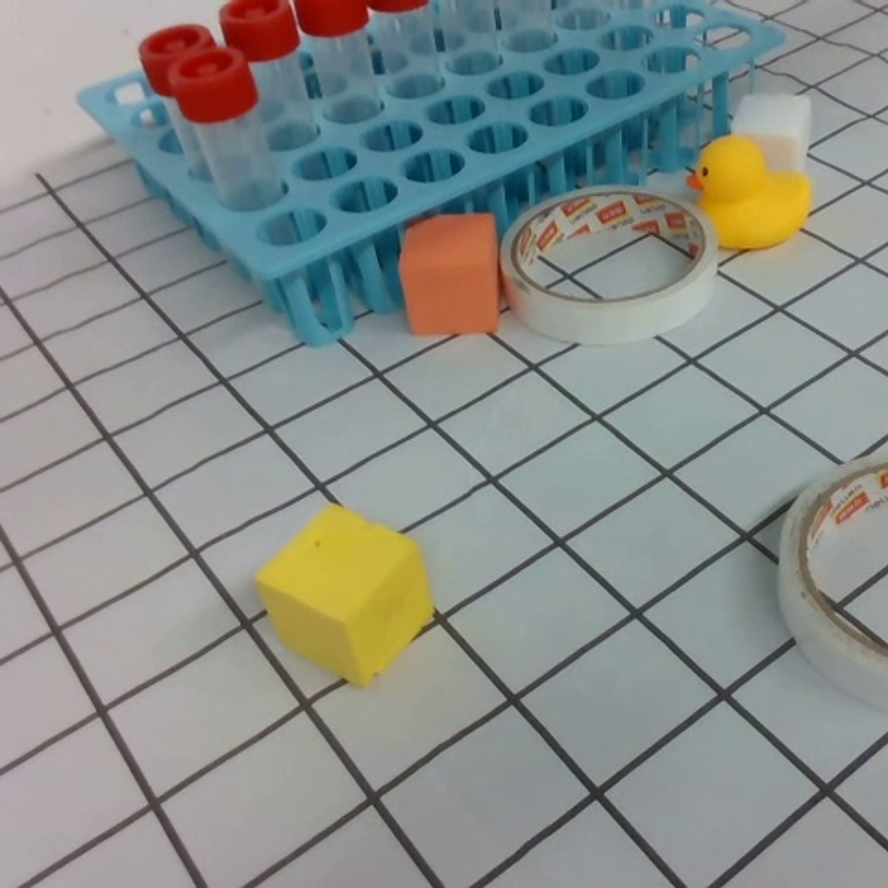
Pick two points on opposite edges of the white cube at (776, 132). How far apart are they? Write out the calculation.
Actual size ≈ 3.5 cm
Edge pixels: (731, 130), (809, 134)
Apparent size = √((809 - 731)² + (134 - 130)²) = 78 px
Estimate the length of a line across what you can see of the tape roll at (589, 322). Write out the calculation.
Actual size ≈ 8.8 cm
Edge pixels: (502, 264), (716, 264)
Apparent size = 716 - 502 = 214 px
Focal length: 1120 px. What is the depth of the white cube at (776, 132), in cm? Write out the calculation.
Distance = focal length · actual size / apparent size = 1120 · 3.5 / 78 = 50.3 cm
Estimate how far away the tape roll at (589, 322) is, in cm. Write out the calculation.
Distance = focal length · actual size / apparent size = 1120 · 8.8 / 214 = 46.1 cm
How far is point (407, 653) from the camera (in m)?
0.345
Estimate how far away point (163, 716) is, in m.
0.333
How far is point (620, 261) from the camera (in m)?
0.491
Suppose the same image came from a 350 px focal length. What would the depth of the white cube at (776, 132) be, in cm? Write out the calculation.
Distance = focal length · actual size / apparent size = 350 · 3.5 / 78 = 15.7 cm
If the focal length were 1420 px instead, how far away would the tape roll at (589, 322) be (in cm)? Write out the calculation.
Distance = focal length · actual size / apparent size = 1420 · 8.8 / 214 = 58.4 cm
